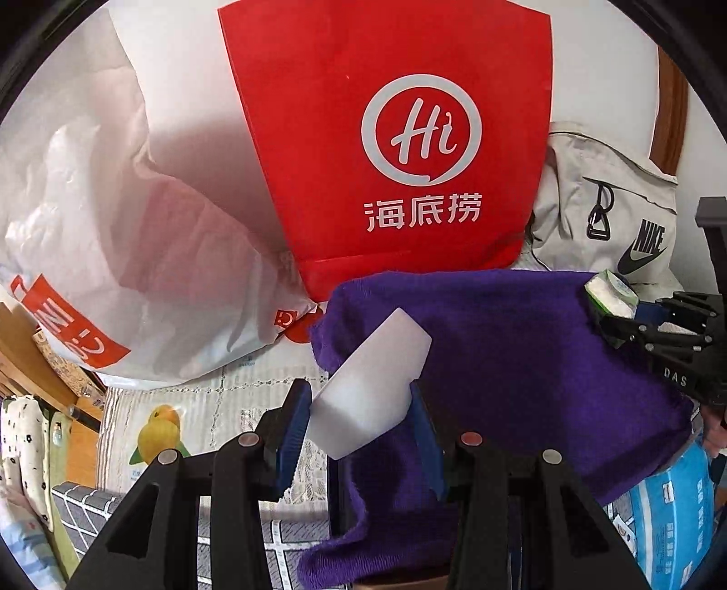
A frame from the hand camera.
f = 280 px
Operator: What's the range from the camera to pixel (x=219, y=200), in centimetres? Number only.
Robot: 26.3
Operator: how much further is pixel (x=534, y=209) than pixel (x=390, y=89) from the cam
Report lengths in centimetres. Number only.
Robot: 10.6
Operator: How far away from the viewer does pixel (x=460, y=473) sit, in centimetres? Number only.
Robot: 6.4
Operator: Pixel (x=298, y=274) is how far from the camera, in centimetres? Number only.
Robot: 27.4
